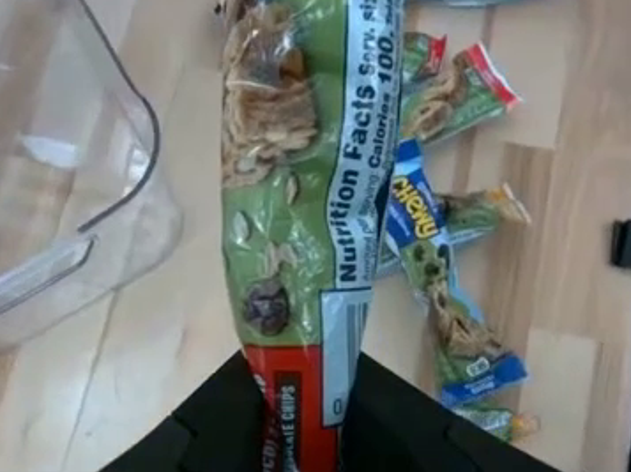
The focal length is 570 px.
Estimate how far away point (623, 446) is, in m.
0.28
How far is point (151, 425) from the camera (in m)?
0.30
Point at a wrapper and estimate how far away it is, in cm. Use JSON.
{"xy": [317, 0], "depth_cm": 7.6}
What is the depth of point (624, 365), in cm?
28.5
